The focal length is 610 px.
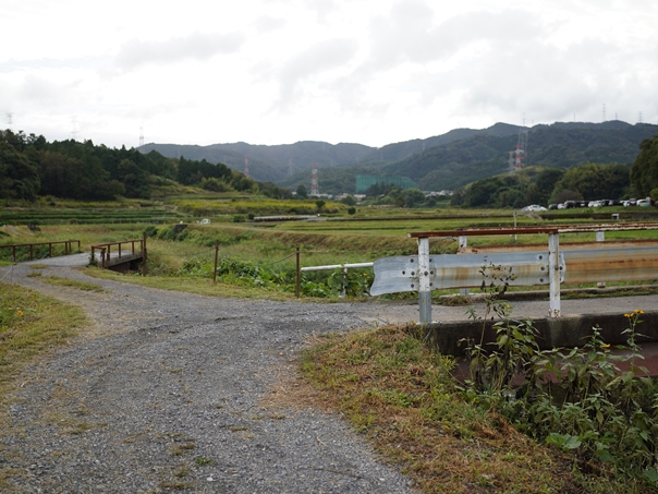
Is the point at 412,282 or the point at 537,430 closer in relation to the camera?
the point at 537,430

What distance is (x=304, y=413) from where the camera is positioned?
4.88 metres

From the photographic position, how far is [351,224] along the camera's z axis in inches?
2077

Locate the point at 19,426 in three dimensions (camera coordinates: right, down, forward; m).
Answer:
(-2.36, 1.37, 4.66)

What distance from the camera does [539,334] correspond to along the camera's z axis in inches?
250

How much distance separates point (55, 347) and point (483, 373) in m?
5.00

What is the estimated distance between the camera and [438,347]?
614cm

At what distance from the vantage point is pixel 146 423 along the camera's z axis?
467 cm

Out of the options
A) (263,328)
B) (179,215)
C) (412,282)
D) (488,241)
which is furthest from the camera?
(179,215)

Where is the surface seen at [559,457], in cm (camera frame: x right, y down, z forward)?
(162, 148, 424)

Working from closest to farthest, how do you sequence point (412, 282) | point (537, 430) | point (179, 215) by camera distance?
point (537, 430), point (412, 282), point (179, 215)

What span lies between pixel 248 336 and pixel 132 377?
1.73 m

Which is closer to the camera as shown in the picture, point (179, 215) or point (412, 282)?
point (412, 282)

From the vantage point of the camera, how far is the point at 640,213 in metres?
45.0

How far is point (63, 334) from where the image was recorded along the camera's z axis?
7.93m

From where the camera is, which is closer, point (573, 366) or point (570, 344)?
point (573, 366)

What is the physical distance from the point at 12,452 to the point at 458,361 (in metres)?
4.06

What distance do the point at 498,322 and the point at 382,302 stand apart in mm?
3798

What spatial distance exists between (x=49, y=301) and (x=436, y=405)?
8.79 m

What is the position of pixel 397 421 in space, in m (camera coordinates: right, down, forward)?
(0.51, 1.32, 4.57)

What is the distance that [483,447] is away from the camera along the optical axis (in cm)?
424

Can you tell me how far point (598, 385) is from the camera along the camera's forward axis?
5011mm

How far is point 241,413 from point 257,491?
1.27m
